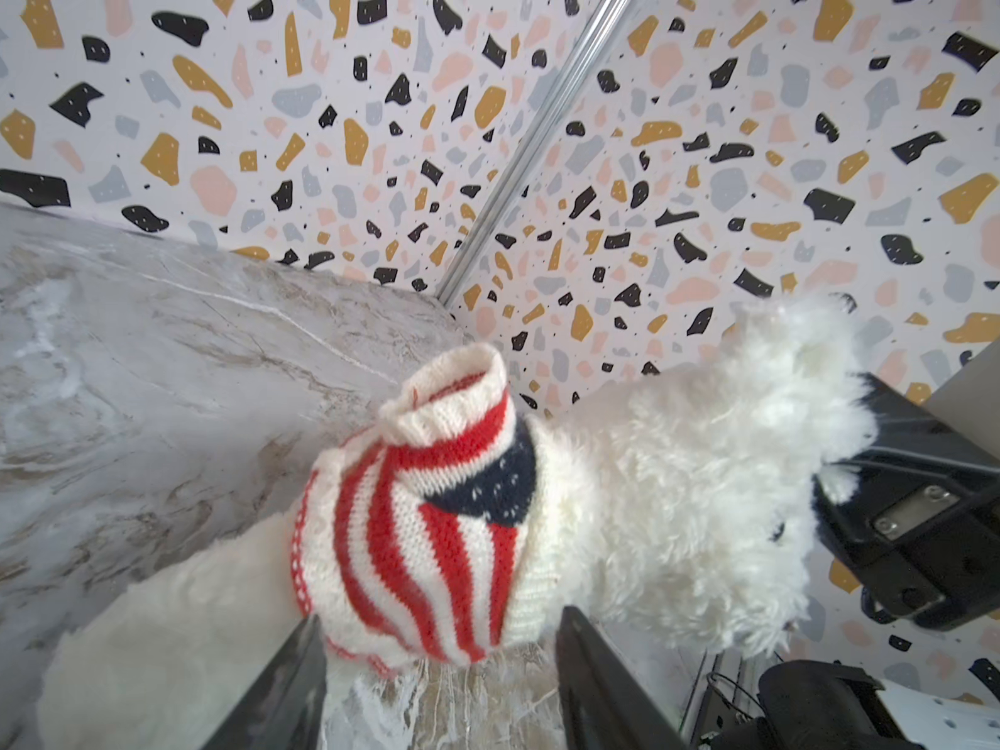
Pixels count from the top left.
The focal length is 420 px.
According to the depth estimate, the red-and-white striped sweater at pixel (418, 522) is 0.113m from the camera.
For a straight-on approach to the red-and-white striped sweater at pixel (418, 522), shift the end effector 0.005m left and 0.009m up.
